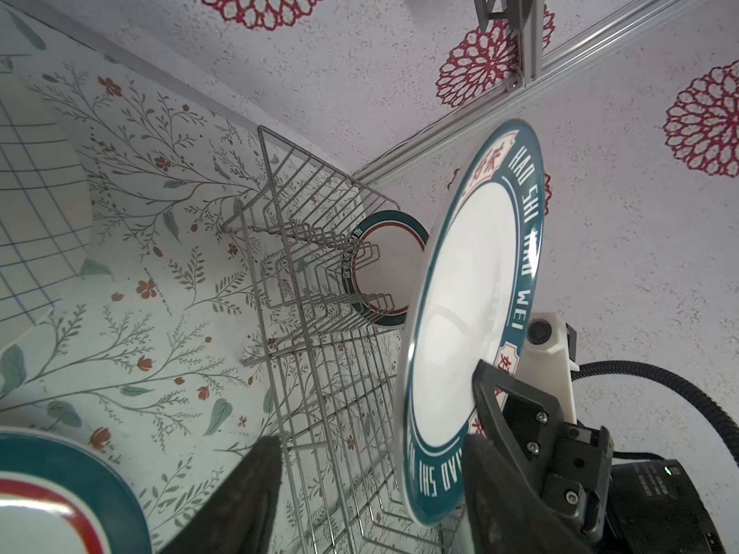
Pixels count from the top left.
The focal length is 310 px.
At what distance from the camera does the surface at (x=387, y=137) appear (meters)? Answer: approximately 0.670 m
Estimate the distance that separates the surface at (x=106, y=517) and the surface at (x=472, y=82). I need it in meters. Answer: approximately 0.717 m
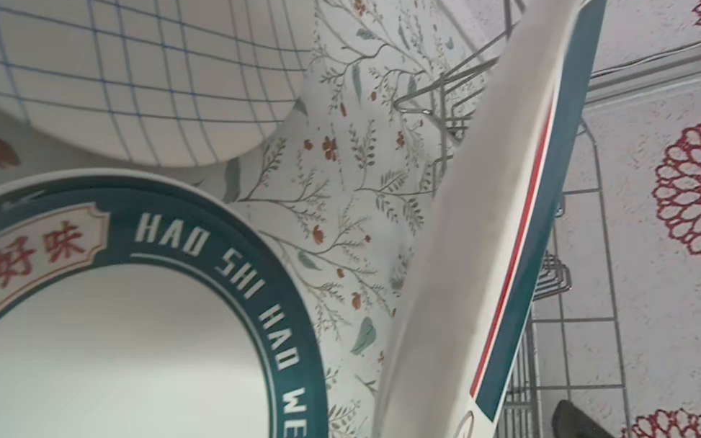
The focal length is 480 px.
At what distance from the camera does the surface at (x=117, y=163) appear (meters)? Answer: approximately 0.204 m
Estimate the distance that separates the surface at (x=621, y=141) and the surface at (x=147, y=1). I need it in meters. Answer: approximately 0.707 m
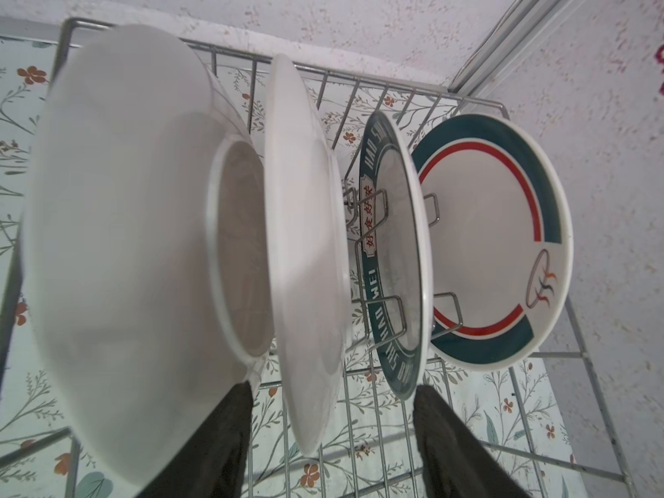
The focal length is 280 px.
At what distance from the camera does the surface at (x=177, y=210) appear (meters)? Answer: approximately 0.096 m
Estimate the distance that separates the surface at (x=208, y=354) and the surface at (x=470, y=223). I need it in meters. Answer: approximately 0.196 m
